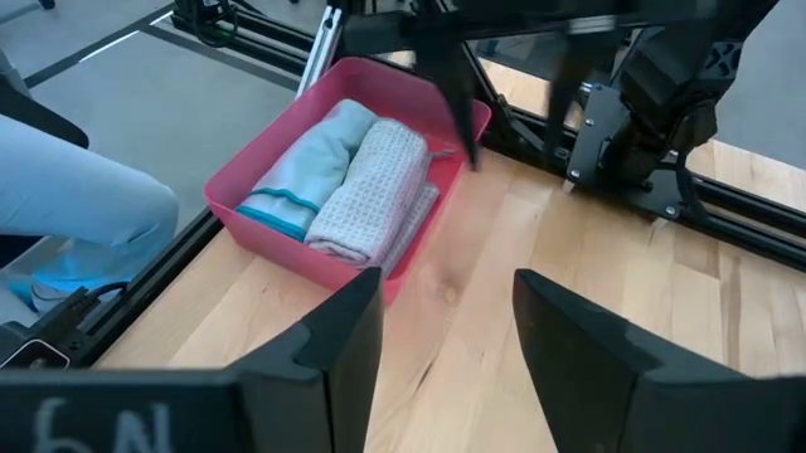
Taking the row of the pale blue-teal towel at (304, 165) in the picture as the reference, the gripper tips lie below it.
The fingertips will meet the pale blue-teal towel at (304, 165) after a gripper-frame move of 10.6 cm to the left, 2.6 cm down and 29.4 cm forward.
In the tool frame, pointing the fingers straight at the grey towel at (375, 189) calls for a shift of 3.6 cm to the left and 4.3 cm down.
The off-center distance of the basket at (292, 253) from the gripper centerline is 10.1 cm to the left.
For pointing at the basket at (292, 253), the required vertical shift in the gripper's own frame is down.
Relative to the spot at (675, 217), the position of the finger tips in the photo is lower.
